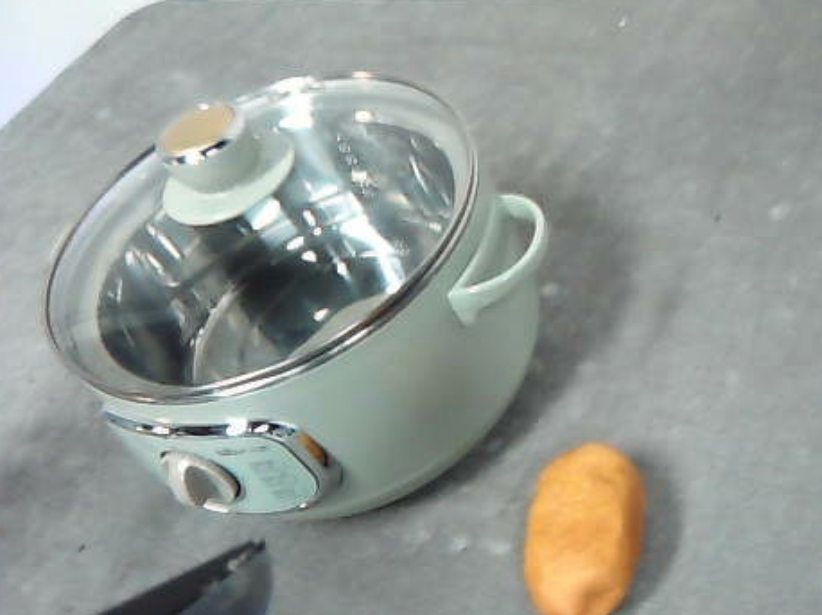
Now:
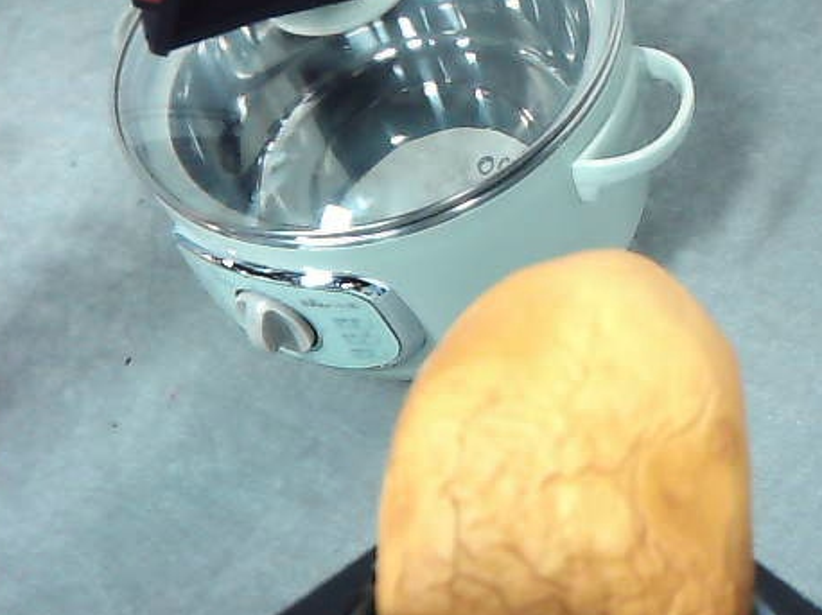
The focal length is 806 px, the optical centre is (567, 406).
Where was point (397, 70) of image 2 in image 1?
[309, 256]
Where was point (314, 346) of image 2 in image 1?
[239, 496]
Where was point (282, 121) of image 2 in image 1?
[210, 310]
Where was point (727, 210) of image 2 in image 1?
[618, 324]
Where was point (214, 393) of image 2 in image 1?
[162, 564]
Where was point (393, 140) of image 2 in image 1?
[317, 316]
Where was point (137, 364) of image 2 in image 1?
[90, 550]
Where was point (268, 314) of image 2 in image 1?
[190, 470]
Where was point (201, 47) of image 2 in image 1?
[130, 258]
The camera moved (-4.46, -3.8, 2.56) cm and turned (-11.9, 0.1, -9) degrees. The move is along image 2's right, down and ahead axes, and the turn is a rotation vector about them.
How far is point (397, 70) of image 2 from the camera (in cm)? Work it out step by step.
Same point in image 1: (309, 256)
Lens distortion: small
With the camera's turn undone = (309, 256) rotated by (11.9, -0.1, 9) degrees = (332, 31)
Parallax in x = 332 − 397 = -65 px
Pixels from centre = 332 − 567 = -235 px
Depth = (focal length × move right − pixels from centre × move ahead) / parallax = (806 × (-4.46) − (-235) × 2.56) / (-65) = (-3594.76 − (-601.6)) / (-65) = -2993.16 / (-65) = 46.0 cm
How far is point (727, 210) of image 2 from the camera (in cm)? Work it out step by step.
Same point in image 1: (618, 324)
Lens distortion: small
With the camera's turn undone = (618, 324) rotated by (11.9, -0.1, 9) degrees = (645, 159)
Parallax in x = 645 − 727 = -82 px
Pixels from centre = 645 − 567 = 78 px
Depth = (focal length × move right − pixels from centre × move ahead) / parallax = (806 × (-4.46) − 78 × 2.56) / (-82) = (-3594.76 − 199.68) / (-82) = -3794.44 / (-82) = 46.3 cm
